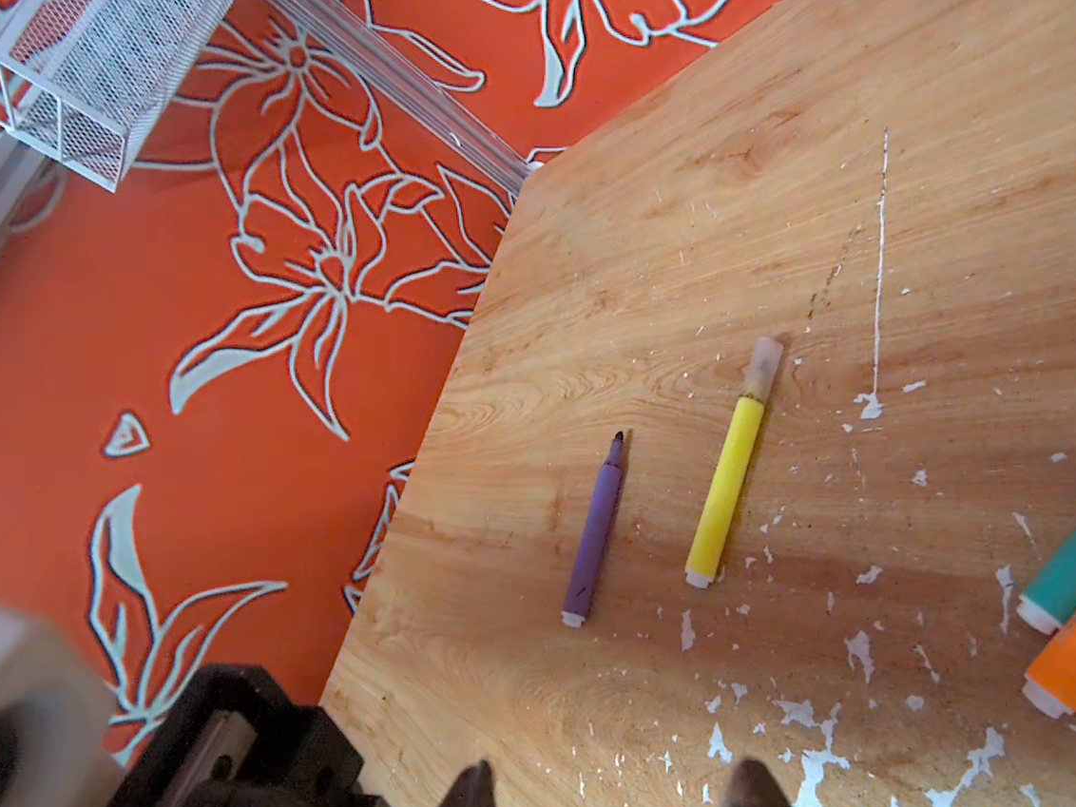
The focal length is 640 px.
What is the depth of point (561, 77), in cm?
72.1
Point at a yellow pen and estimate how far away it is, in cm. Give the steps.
Location: (729, 479)
Edges: (696, 587), (771, 338)
Size in the image = sqrt((771 - 696)^2 + (587 - 338)^2) = 260 px
Physical size: about 13.6 cm
Depth = focal length * physical size / size in the image = 640 * 13.6 / 260 = 33.5 cm
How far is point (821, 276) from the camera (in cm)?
36.4
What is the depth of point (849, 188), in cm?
37.6
